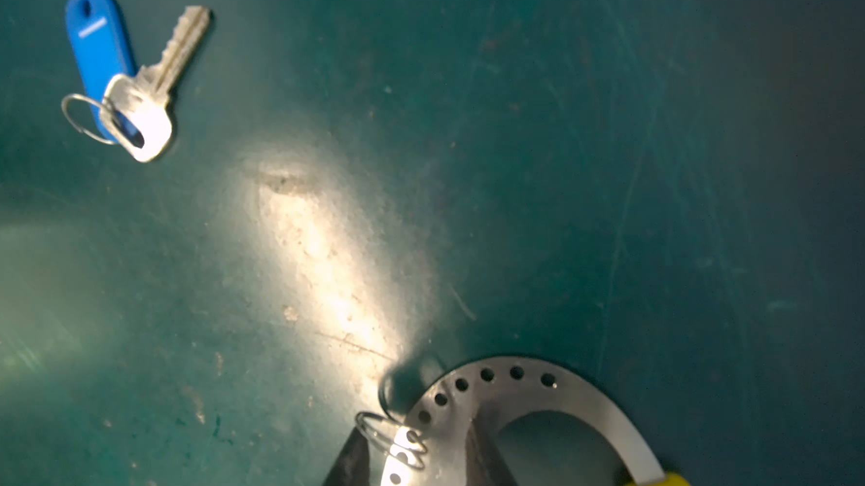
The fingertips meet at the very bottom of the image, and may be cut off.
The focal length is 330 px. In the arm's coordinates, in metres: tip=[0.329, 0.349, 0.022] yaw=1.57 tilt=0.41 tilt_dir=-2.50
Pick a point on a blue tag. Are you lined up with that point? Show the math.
Blue tag: pixel (92, 16)
Where the gripper would land: (416, 431)
Offset right in the image ≈ -0.114 m
Offset up in the image ≈ 0.123 m
Image right, in the arm's axes = (cos(yaw), sin(yaw)) = (cos(1.57), sin(1.57)) = (0.001, 1.000)
Image up, in the arm's axes = (-sin(yaw), cos(yaw)) = (-1.000, 0.001)
Move = offset right × image right + offset up × image up = -0.114 × (0.001, 1.000) + 0.123 × (-1.000, 0.001) = (-0.123, -0.114) m
Target = tip + move = (0.329, 0.349) + (-0.123, -0.114) = (0.206, 0.235) m
Length of the move = √((-0.123)² + (-0.114)²) = 0.168 m
Lined up (within 0.02 m)? 0.168 ≥ 0.02, so no
